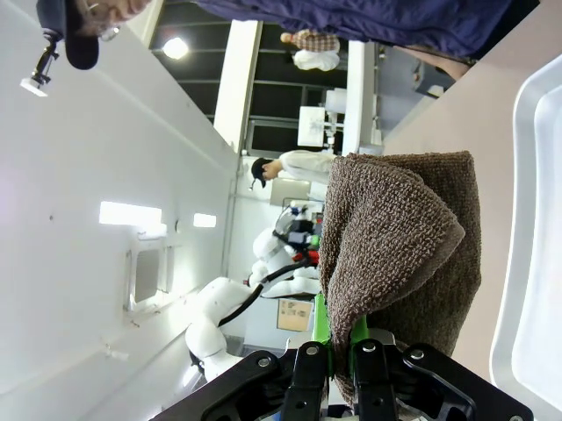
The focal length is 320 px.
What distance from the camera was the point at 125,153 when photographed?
2428mm

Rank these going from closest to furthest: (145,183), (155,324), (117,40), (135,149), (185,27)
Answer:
1. (117,40)
2. (135,149)
3. (145,183)
4. (155,324)
5. (185,27)

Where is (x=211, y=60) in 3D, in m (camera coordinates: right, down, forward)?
(-1.367, -3.373, 6.089)

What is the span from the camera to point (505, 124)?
0.341 meters

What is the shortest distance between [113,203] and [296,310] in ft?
6.511

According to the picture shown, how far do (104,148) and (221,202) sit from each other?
3.380 meters

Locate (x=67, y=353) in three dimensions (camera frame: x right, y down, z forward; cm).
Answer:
(-144.2, 91.8, 174.8)

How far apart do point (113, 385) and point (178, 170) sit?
2.416 metres

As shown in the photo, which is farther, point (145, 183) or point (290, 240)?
point (145, 183)

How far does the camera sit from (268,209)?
5.976 meters

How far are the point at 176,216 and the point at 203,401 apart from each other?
147.35 inches

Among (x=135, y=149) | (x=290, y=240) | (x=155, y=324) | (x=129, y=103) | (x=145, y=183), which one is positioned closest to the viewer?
(x=290, y=240)

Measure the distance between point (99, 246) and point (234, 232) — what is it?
12.583 feet

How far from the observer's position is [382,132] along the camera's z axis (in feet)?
13.060

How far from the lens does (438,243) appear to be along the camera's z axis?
0.102m

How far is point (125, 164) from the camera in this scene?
96.75 inches

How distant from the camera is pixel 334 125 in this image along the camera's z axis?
4.946 meters

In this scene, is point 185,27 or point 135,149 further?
point 185,27

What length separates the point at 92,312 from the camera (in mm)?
2088

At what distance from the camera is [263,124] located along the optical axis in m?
6.517

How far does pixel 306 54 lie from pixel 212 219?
3193mm

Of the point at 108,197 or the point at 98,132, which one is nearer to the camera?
the point at 98,132

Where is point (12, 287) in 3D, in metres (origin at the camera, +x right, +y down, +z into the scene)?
(-1.445, 0.368, 1.303)
